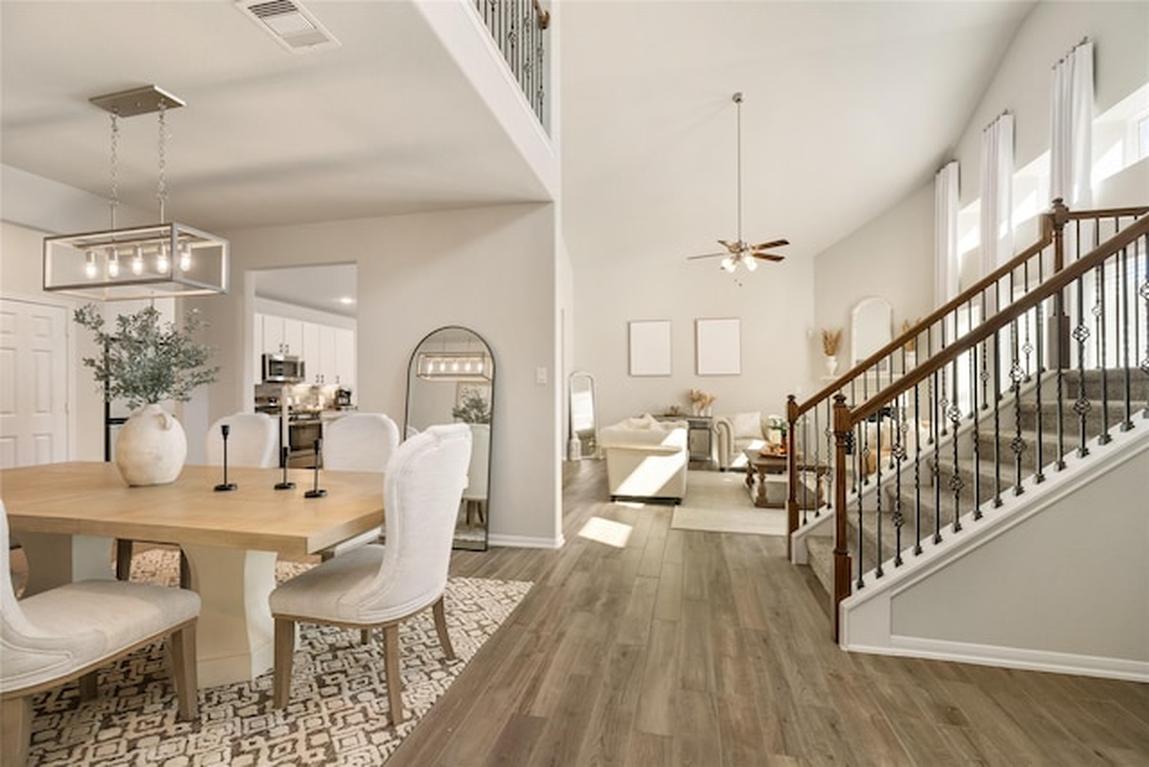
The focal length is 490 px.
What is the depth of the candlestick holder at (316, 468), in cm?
196.3
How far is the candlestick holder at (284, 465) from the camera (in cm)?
212.9
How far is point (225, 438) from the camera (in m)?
2.113
